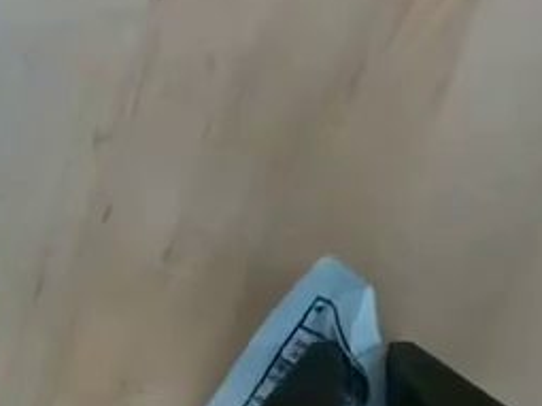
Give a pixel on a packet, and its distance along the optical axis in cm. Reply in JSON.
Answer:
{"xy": [322, 294], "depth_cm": 10.7}

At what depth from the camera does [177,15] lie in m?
0.11

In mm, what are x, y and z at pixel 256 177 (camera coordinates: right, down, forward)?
(-2, -4, 108)

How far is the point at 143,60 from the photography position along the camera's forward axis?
0.11 metres

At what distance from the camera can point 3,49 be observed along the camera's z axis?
10.9 centimetres

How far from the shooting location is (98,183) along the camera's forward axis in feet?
0.36

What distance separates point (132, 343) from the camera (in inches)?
4.39

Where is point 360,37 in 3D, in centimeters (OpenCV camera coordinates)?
(1.4, -2.5, 10.6)

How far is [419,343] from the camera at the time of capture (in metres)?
0.11

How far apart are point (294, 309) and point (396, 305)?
0.053 ft

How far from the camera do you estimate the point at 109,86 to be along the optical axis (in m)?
0.11

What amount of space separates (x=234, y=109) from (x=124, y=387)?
0.157 ft

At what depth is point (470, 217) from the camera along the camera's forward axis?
0.11 m

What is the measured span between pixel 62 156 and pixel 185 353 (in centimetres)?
3.6
